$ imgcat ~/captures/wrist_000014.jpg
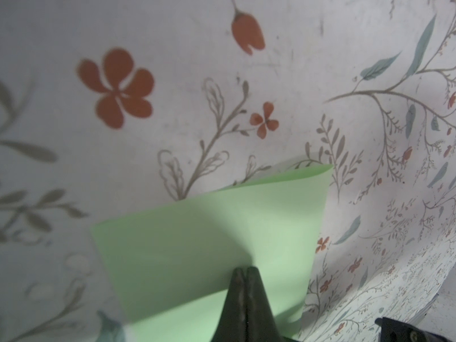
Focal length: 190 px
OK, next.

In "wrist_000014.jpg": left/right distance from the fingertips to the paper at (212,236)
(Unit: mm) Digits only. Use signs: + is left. 14
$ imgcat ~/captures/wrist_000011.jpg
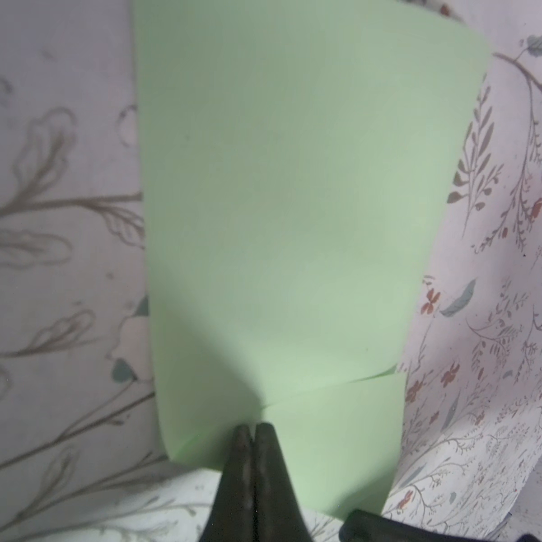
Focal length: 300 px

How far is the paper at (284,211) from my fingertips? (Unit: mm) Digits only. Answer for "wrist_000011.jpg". 67
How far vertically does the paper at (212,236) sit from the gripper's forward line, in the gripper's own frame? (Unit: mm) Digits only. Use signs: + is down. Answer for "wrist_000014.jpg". -29
